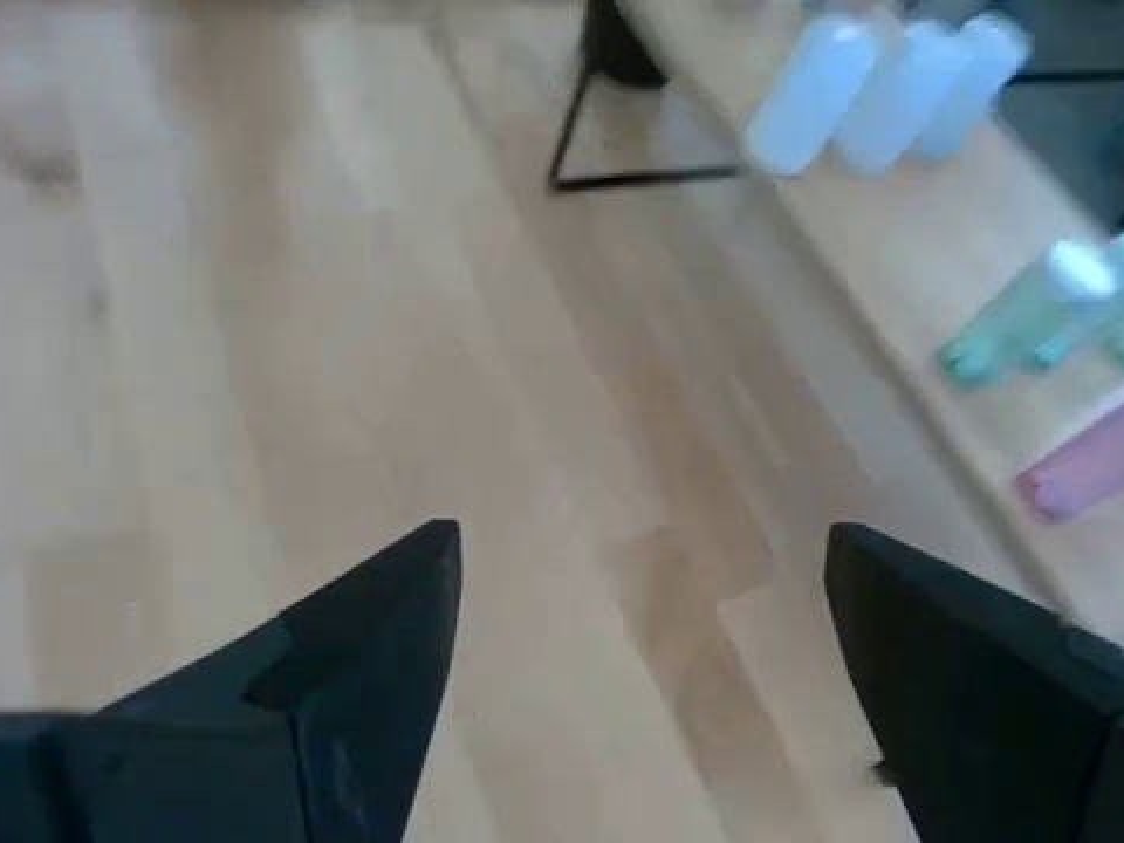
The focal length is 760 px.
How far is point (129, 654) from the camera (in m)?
0.30
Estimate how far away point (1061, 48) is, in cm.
305.3
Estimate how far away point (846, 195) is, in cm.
35.4
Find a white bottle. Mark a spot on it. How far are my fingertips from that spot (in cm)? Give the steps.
Where the fingertips would meet: pixel (659, 544), depth ≈ 10.9 cm
White bottle: pixel (837, 48), depth ≈ 30.1 cm
Forward = object depth − fingertip depth = 30.1 − 10.9 = 19.2 cm
Right of the fingertips ≈ 9.0 cm
Down from the fingertips ≈ -16.5 cm
Distance = √(forward² + right² + down²) = √(19.2² + 9.0² + (-16.5)²) = 26.9 cm
